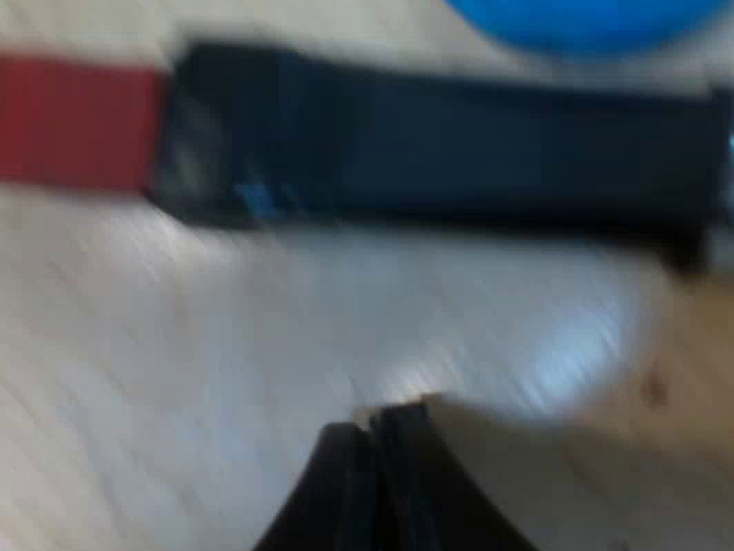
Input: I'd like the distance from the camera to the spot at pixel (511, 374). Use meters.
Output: Depth: 0.120m.
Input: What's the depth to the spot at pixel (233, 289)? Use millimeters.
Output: The camera is 135mm from the spot at pixel (233, 289).
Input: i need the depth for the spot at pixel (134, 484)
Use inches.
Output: Approximately 5.5in.
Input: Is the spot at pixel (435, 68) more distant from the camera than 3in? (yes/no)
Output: Yes.
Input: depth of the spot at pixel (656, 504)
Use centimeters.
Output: 11.4cm or so.
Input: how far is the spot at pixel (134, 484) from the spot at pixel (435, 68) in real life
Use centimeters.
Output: 8.2cm
